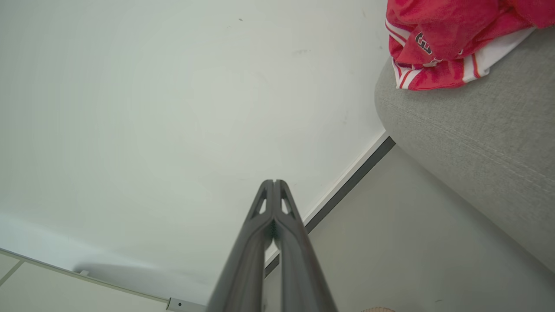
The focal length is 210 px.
* **the clothing located at x=438, y=43–the spot at x=87, y=152 distance:** 848 millimeters.
* **the spot at x=302, y=164 camera distance:** 715 millimeters.
* **spatial distance the seat located at x=468, y=138 to the spot at x=115, y=171:** 849 millimeters.
